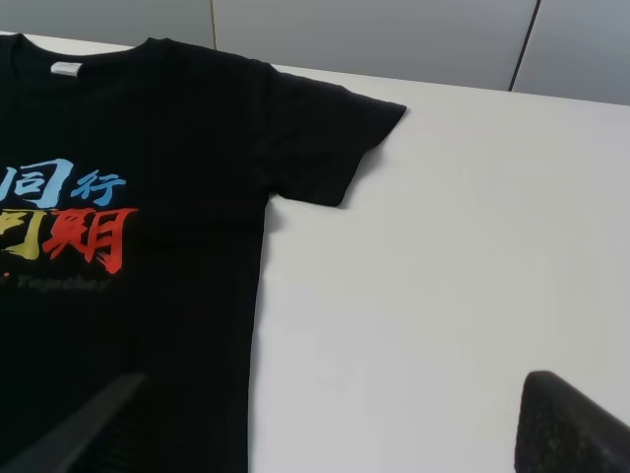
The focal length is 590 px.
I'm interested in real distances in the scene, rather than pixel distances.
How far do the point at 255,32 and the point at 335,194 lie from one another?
334 mm

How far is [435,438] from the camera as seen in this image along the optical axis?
383 mm

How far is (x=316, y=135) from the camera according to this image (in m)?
0.586

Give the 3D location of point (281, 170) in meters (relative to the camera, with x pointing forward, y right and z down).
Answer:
(0.551, -0.029, -0.065)

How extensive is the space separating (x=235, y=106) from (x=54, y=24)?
0.353 metres

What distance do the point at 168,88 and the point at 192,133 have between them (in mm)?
79

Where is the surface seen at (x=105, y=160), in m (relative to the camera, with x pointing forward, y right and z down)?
(0.553, -0.191, -0.074)

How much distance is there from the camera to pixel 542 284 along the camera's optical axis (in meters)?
0.472

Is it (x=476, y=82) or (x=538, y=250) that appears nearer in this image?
(x=538, y=250)

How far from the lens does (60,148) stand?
562 mm

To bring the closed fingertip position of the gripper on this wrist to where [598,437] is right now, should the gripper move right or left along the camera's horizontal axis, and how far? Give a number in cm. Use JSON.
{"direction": "right", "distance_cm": 3.8}

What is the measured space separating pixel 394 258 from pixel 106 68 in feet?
1.273

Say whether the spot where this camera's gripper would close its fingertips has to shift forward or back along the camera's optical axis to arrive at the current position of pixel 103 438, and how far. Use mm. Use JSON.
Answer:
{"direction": "back", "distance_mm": 24}

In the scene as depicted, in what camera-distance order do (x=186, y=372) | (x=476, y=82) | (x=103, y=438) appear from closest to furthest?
(x=103, y=438) < (x=186, y=372) < (x=476, y=82)

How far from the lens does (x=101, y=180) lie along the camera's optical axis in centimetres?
53.3

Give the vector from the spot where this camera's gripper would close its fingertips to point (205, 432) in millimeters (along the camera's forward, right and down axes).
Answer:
(258, -73, 90)

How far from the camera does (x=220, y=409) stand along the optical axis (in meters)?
0.388

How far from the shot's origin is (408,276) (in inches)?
18.62

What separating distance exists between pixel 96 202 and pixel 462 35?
1.533 ft

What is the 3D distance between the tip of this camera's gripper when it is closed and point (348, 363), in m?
0.304

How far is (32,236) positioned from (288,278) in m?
0.206

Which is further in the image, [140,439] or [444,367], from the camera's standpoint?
[444,367]

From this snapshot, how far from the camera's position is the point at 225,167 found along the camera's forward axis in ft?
1.808

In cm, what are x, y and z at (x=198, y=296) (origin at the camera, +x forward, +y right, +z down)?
(45.1, -8.7, 4.2)

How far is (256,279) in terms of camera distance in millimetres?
464

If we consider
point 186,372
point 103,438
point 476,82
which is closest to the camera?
point 103,438

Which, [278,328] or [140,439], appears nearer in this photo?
[140,439]
